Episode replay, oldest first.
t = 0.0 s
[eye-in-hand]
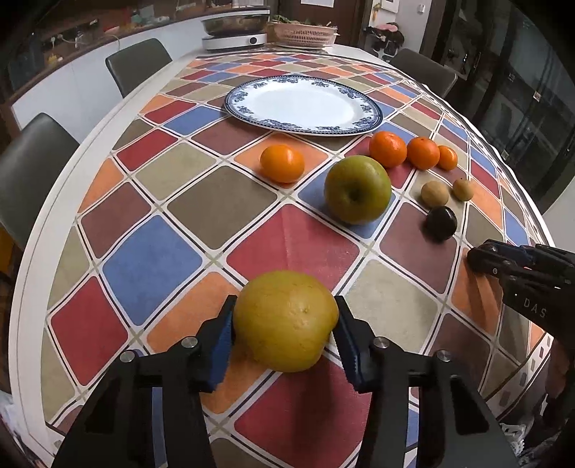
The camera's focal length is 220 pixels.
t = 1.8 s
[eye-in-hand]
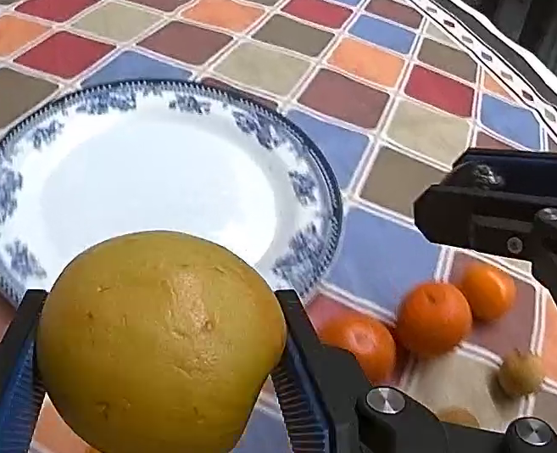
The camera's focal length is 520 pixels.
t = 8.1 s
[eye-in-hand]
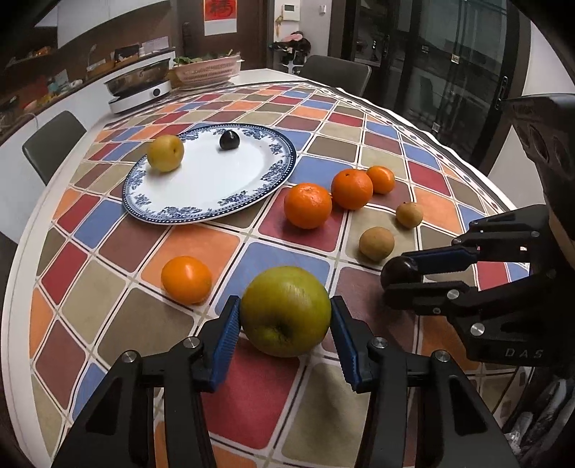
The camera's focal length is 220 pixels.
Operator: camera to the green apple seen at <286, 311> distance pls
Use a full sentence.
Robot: The scene depth at the green apple seen at <286, 311> is 0.095 metres.
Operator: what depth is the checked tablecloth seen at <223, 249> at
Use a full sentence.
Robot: The checked tablecloth seen at <223, 249> lies at roughly 0.174 metres from the camera.
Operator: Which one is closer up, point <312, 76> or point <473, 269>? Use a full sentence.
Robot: Of point <312, 76> and point <473, 269>, the one in front from the camera's view is point <473, 269>.
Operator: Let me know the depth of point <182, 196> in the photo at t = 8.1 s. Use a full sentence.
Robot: Point <182, 196> in the photo at t = 8.1 s lies at roughly 0.208 metres from the camera.
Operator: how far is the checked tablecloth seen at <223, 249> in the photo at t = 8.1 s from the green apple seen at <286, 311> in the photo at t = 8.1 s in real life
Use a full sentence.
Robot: From the green apple seen at <286, 311> in the photo at t = 8.1 s to the checked tablecloth seen at <223, 249> in the photo at t = 8.1 s it is 0.098 metres.
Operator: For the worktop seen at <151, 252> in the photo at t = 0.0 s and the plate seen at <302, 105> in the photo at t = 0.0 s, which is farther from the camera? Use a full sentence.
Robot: Depth comparison of the worktop seen at <151, 252> in the photo at t = 0.0 s and the plate seen at <302, 105> in the photo at t = 0.0 s: the farther is the plate.
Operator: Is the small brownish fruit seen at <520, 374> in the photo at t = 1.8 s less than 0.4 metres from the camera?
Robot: yes
